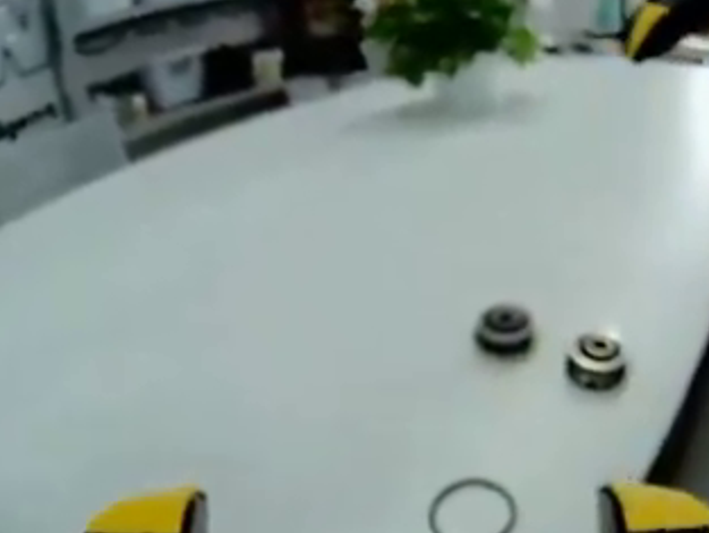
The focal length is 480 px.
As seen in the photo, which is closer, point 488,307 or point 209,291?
point 488,307

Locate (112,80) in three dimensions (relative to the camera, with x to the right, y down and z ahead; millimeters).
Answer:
(-1364, -1024, 2302)

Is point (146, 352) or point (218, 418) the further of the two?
point (146, 352)

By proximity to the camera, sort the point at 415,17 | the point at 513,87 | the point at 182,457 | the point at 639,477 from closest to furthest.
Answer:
the point at 639,477
the point at 182,457
the point at 415,17
the point at 513,87

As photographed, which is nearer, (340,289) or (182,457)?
(182,457)

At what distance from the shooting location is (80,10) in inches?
64.30

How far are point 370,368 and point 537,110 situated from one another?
80.6 centimetres

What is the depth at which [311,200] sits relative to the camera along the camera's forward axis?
2.119 ft

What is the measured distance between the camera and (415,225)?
20.73 inches

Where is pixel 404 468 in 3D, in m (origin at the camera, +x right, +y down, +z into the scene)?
(0.027, 0.115, 0.258)

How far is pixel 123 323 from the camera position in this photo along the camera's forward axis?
449 mm

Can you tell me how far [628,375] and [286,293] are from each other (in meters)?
0.30

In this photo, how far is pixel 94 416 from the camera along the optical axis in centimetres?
33.2

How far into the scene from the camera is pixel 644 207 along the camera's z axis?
1.593 ft

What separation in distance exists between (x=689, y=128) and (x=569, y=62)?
99.2 cm

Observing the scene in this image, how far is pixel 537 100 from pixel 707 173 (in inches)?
21.41

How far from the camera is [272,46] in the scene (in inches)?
112.38

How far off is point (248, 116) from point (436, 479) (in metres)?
2.82

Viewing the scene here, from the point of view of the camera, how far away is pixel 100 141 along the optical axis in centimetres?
114.3

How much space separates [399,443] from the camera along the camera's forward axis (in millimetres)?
276

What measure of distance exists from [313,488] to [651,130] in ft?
2.75

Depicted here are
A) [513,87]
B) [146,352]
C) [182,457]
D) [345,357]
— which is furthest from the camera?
[513,87]

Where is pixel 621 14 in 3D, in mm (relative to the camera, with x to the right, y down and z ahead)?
(1182, -1151, 1719)
